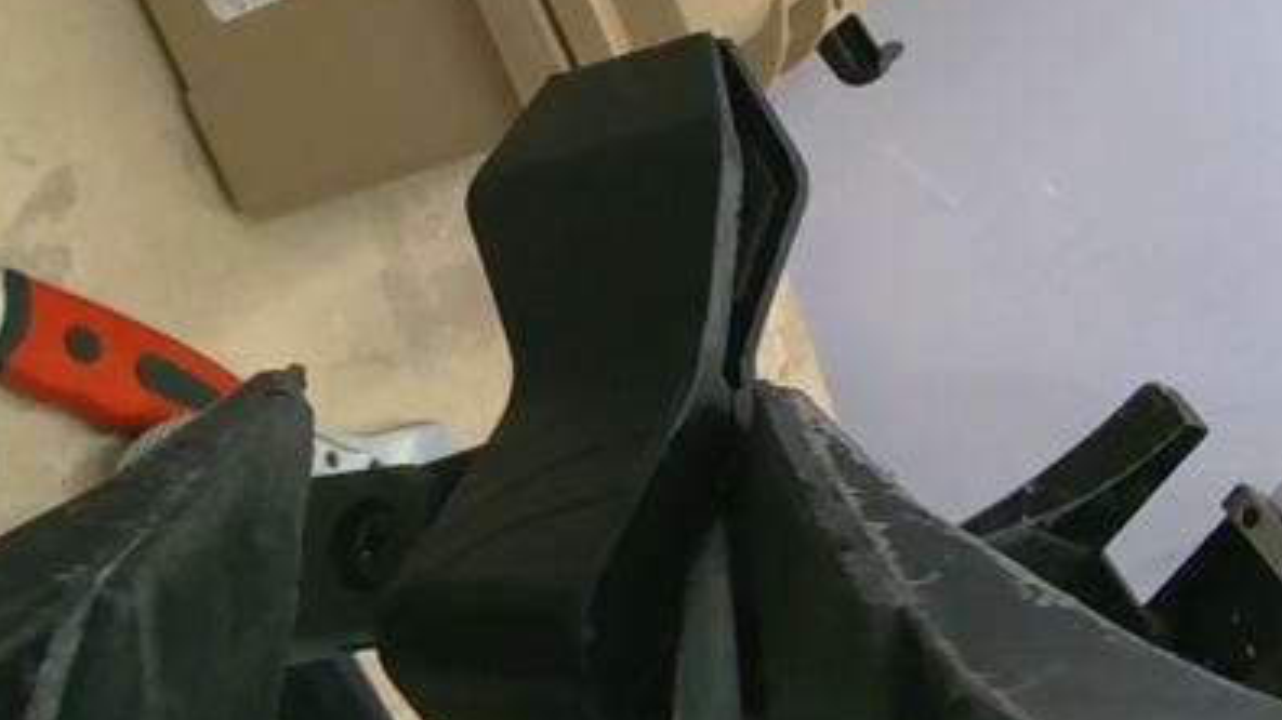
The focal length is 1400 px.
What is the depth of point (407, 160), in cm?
47.0
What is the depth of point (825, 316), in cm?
96.8
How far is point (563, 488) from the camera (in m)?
0.15
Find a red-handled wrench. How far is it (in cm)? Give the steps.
Pixel: (1, 325)
Opposite edges: (43, 400), (88, 303)
Apparent span = sqrt((88 - 43)**2 + (400 - 303)**2) = 107 px
Actual span ~ 3.3 cm
Depth = focal length * actual span / apparent span = 1400 * 3.3 / 107 = 43.2 cm
